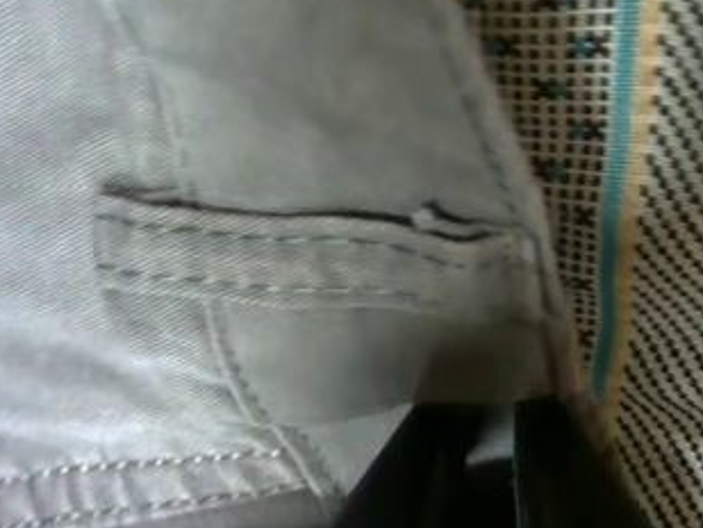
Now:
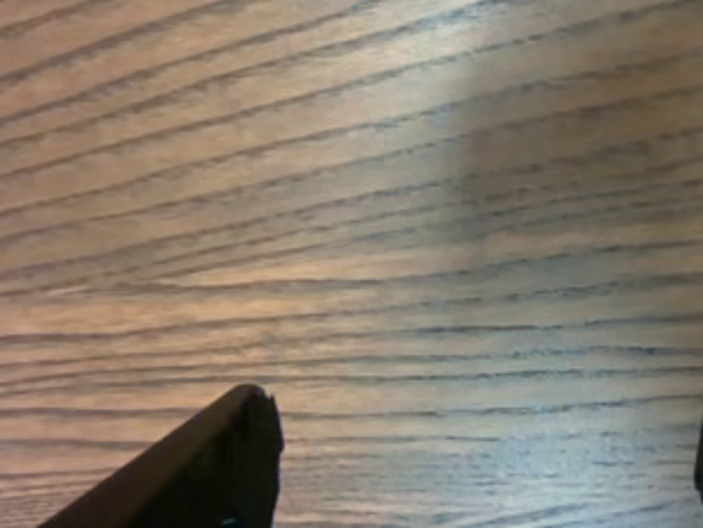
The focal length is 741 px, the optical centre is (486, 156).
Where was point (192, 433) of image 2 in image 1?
on the gripper
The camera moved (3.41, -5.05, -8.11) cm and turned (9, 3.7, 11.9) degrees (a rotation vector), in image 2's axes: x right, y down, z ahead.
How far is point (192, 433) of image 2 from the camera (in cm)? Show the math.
Match in image 1: it moves with the camera, so can't triangulate
Depth by eye ≈ 7.7 cm
